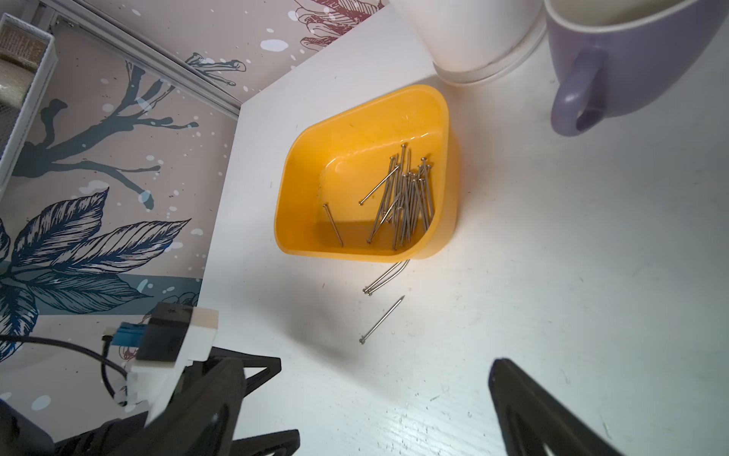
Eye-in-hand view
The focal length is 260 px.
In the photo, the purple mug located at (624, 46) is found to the right of the gripper.
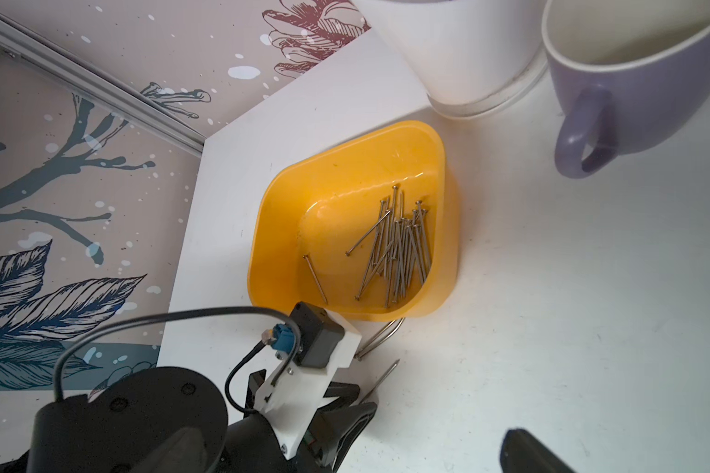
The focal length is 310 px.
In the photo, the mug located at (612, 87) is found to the right of the gripper.
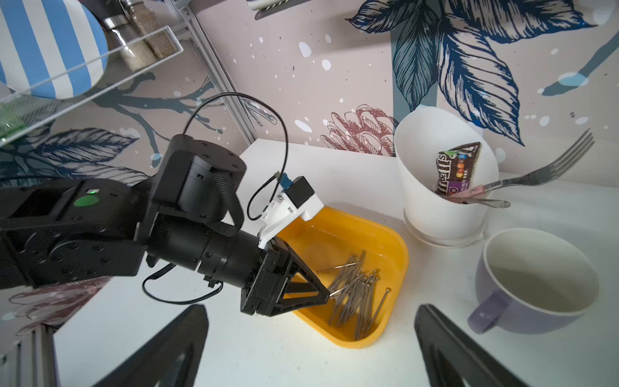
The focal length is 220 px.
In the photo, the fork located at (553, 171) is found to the right of the gripper.
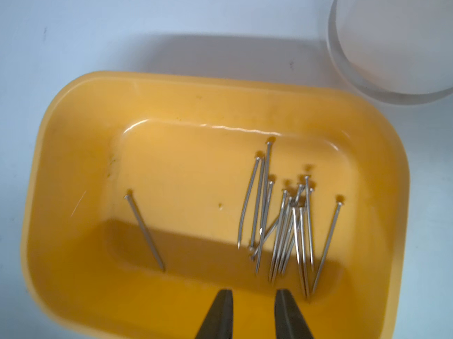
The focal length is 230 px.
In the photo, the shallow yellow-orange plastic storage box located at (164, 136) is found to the left of the gripper.
